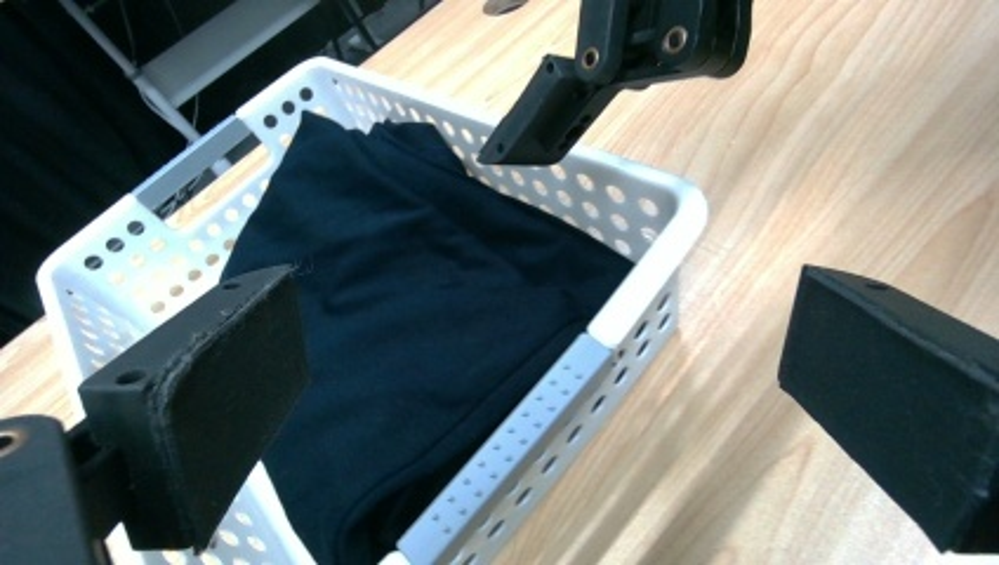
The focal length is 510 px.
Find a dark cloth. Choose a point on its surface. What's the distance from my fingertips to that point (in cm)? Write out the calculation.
Where the fingertips would meet: pixel (546, 311), depth: about 11.2 cm
Dark cloth: pixel (455, 286), depth: about 23.3 cm
Ahead = object depth - fingertip depth = 23.3 - 11.2 = 12.1 cm
Right of the fingertips: about -2.9 cm
Down from the fingertips: about -0.5 cm
Straight-line distance = sqrt(ahead^2 + right^2 + down^2) = sqrt(12.1^2 + (-2.9)^2 + (-0.5)^2) = 12.5 cm
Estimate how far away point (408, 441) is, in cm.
17.5
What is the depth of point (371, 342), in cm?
21.0
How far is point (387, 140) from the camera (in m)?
0.279
